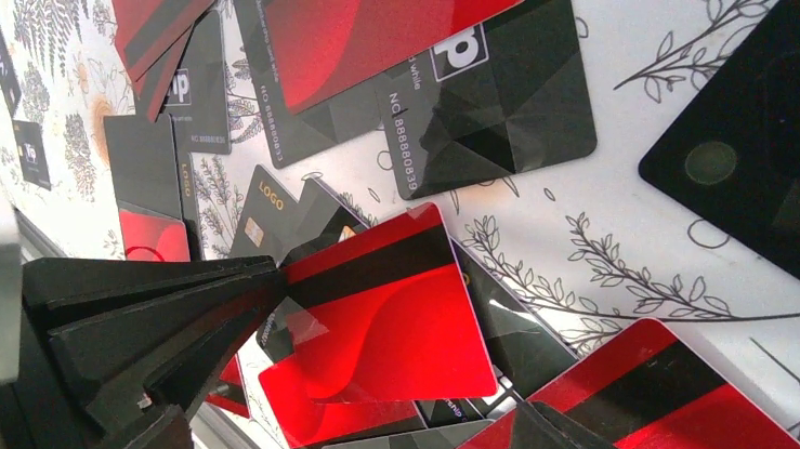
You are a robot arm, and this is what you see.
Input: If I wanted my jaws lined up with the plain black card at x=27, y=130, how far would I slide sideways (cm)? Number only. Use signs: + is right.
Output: -27.9
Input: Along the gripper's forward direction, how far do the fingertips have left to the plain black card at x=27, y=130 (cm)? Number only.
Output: 31.9
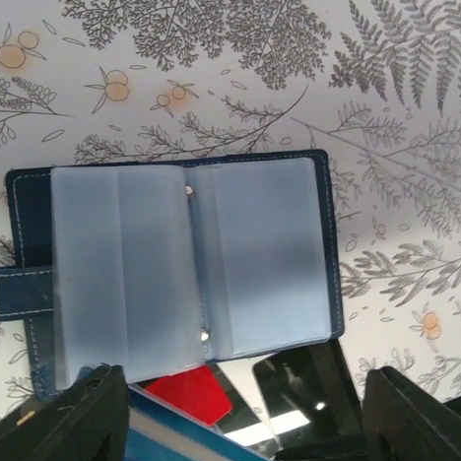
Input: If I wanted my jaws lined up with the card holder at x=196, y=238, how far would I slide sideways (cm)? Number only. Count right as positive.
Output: -2.5
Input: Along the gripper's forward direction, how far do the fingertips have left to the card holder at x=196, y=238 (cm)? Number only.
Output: 11.6
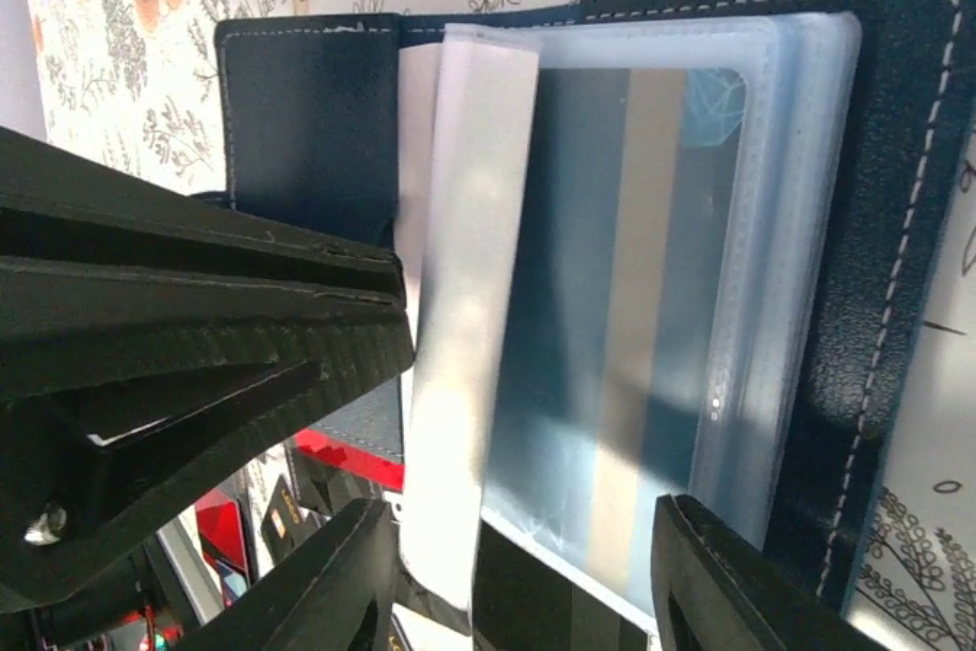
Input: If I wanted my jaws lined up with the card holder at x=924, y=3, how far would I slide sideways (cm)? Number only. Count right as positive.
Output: 4.3
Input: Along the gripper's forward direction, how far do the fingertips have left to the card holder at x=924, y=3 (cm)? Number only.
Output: 0.6
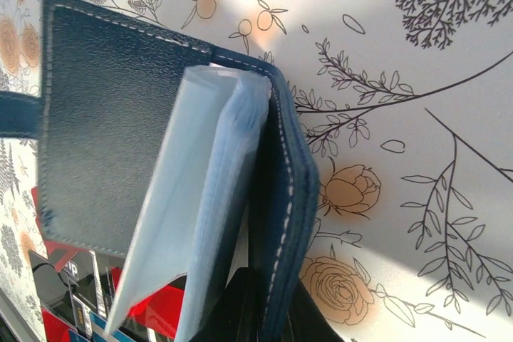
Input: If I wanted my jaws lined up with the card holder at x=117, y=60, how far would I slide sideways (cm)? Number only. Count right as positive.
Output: -5.3
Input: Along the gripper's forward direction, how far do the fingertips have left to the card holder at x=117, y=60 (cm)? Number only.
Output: 3.9
